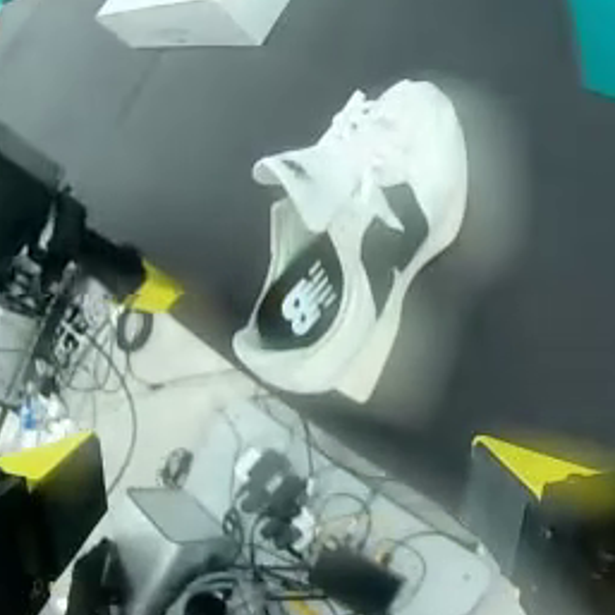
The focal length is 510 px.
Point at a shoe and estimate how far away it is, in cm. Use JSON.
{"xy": [374, 202], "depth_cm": 37.1}
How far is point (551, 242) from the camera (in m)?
0.360
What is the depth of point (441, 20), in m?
0.494
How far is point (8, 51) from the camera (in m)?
1.549
